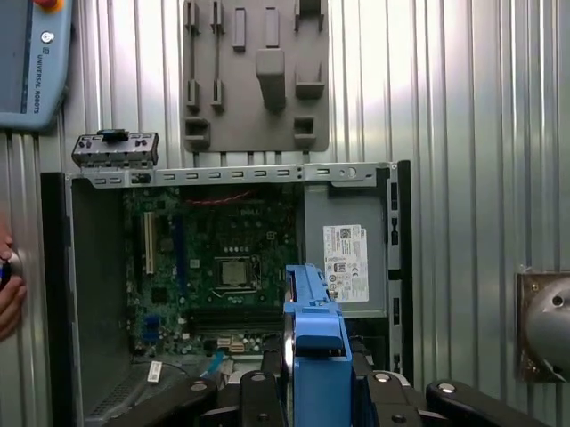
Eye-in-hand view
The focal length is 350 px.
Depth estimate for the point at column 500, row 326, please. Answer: About 50.7 centimeters.
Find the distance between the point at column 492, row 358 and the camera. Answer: About 50.8 centimeters.
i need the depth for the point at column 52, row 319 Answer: About 34.4 centimeters.
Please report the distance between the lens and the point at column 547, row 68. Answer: About 49.8 centimeters.
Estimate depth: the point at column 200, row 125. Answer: About 48.5 centimeters.
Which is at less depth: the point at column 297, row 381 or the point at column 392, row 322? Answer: The point at column 297, row 381.
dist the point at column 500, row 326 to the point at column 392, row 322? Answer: About 27.3 centimeters.
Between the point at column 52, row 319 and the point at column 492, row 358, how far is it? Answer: About 56.7 centimeters.
